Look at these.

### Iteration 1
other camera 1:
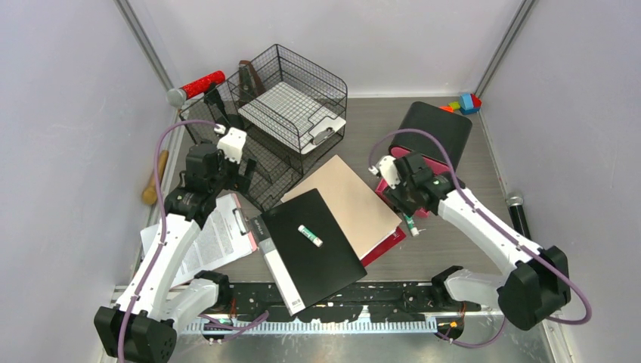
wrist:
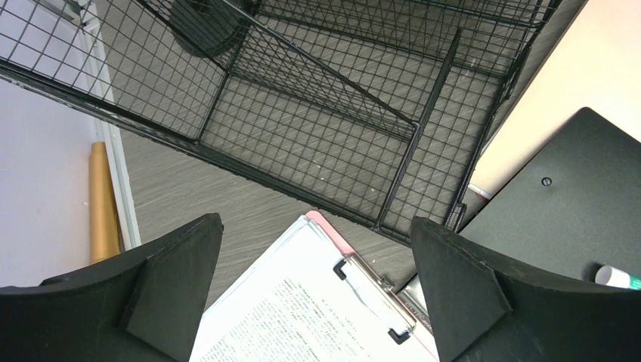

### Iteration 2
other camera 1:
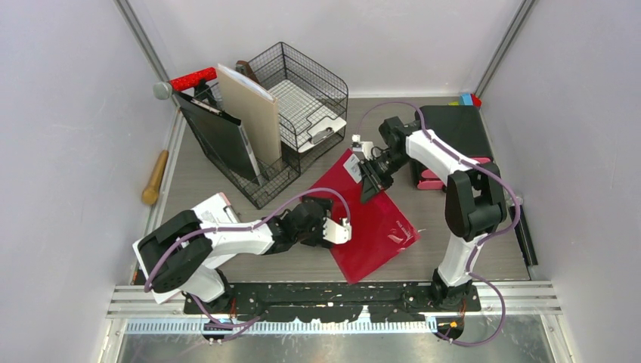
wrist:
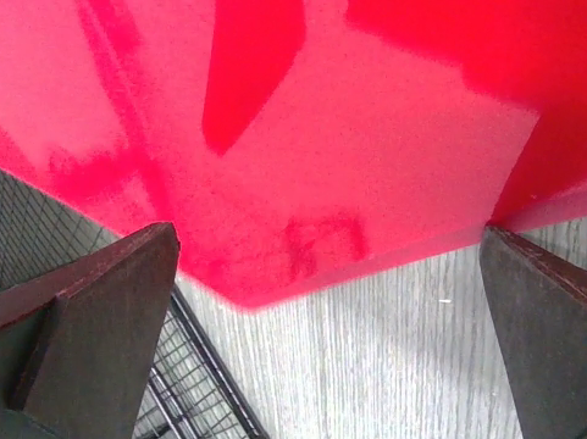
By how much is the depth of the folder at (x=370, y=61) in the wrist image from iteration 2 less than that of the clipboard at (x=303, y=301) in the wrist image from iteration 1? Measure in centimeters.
18.7 cm
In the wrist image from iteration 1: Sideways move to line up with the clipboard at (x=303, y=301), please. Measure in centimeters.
1.5 cm left
